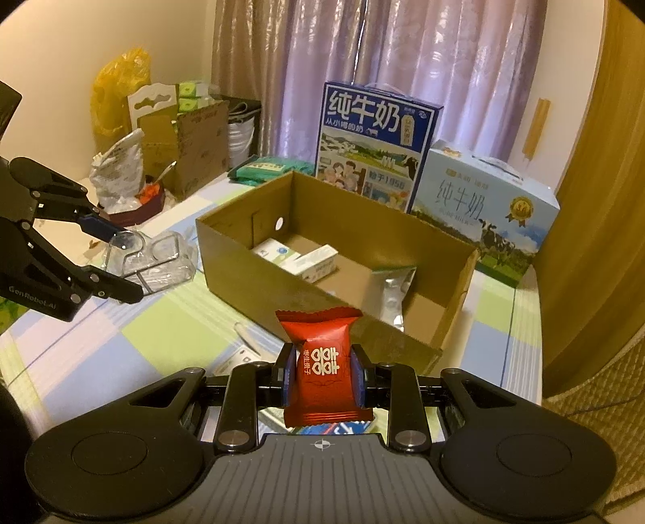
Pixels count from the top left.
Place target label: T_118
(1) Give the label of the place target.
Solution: T_118
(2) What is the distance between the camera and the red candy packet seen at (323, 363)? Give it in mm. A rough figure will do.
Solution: 118
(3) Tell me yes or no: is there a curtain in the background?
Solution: Yes, there is a shiny curtain behind the table.
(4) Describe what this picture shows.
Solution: A black gripper holds a small red packet in front of an open cardboard box on a checkered tablecloth, with milk cartons, bags and another robot arm around it.
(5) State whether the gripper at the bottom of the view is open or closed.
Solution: The gripper is closed around a small packet.
